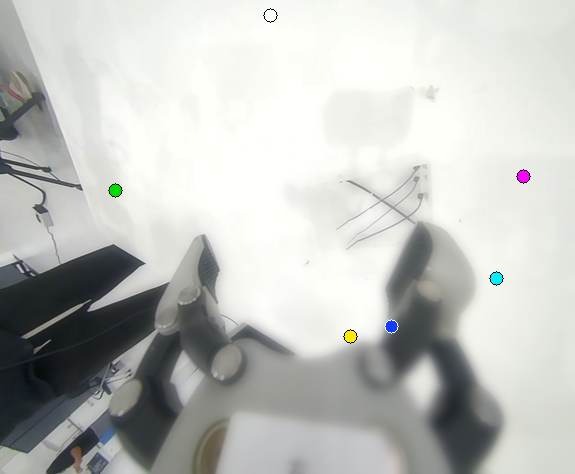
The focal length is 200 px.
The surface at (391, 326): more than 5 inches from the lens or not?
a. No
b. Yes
a.

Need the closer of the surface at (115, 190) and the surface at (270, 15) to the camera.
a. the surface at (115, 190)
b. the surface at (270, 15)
b.

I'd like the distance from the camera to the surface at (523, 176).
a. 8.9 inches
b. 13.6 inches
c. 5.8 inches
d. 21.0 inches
c.

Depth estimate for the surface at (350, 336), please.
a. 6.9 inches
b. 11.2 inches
b.

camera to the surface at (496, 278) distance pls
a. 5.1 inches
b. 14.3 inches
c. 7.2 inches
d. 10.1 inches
c.

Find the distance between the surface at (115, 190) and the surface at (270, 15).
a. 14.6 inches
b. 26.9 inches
a.

